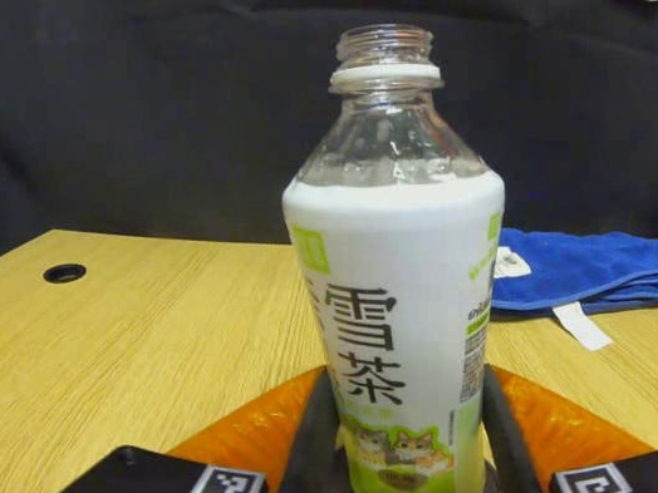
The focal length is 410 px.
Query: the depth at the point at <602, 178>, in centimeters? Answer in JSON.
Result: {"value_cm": 38.7}
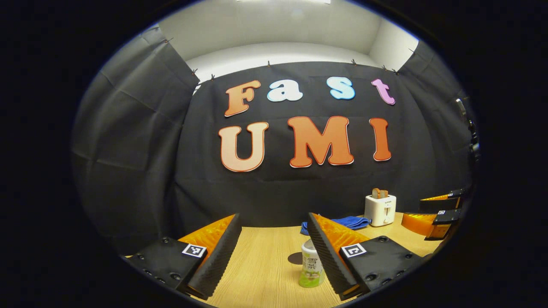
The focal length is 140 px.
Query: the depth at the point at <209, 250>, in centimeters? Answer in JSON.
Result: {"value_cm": 6.8}
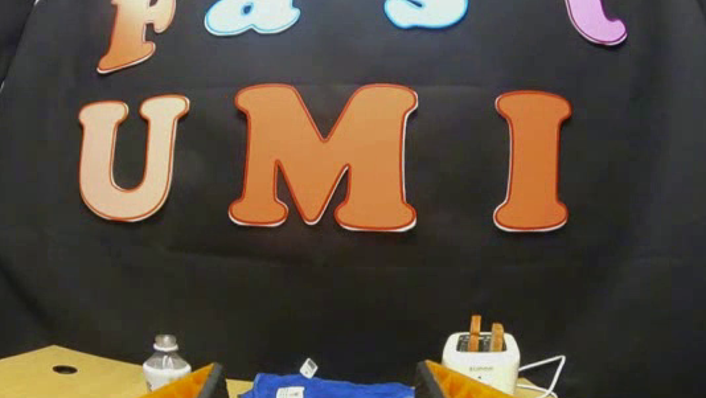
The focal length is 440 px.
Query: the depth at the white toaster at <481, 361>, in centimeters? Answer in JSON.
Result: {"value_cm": 53.0}
